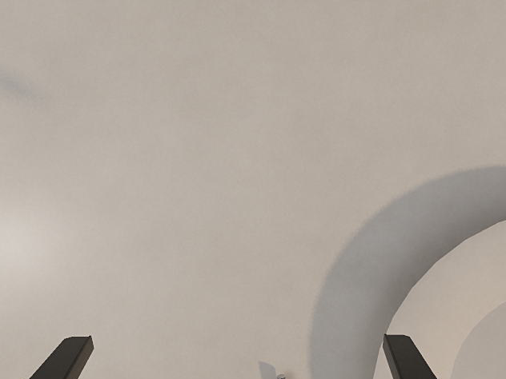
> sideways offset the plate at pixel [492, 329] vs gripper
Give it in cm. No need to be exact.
right: 11 cm
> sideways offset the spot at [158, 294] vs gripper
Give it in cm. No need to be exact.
left: 5 cm
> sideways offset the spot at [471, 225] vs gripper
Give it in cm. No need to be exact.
right: 10 cm
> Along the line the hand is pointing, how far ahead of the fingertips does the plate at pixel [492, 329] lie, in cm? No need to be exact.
6 cm
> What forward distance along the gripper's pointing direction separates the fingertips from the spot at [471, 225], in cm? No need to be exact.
8 cm
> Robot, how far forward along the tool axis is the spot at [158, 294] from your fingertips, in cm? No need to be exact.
7 cm
